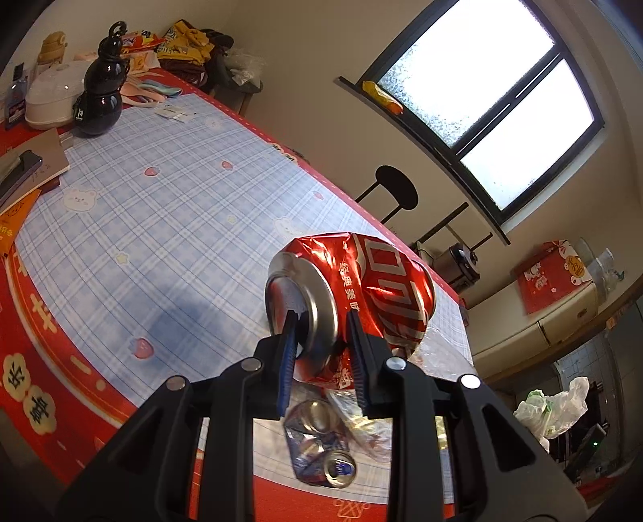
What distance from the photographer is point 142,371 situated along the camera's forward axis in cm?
19.2

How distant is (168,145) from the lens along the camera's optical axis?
1.268ft

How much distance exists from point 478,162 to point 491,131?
0.811 feet

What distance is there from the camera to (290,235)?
0.45 meters

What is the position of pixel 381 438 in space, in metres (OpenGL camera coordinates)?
(0.063, -0.191, -0.204)

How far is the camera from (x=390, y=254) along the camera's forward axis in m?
0.14

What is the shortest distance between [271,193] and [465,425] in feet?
1.62

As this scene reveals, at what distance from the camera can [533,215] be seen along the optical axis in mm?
1270

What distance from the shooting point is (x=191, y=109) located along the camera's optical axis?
1.621 feet

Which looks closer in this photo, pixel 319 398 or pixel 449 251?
pixel 319 398

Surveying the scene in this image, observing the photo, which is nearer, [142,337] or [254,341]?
[142,337]

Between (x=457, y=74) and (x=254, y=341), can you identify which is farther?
(x=457, y=74)

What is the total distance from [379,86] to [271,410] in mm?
1498

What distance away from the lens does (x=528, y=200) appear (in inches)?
52.33

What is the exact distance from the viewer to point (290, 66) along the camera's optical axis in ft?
3.33

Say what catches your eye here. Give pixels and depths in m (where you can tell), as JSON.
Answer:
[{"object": "white lidded pot", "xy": [52, 96]}, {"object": "black gourd-shaped bottle", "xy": [101, 92]}, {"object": "crushed red soda can", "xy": [362, 289], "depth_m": 0.130}, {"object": "crushed blue can", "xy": [322, 450], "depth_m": 0.241}]

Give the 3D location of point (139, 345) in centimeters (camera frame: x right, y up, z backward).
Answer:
(-20.1, -9.7, -20.6)

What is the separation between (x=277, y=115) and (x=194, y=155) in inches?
39.13
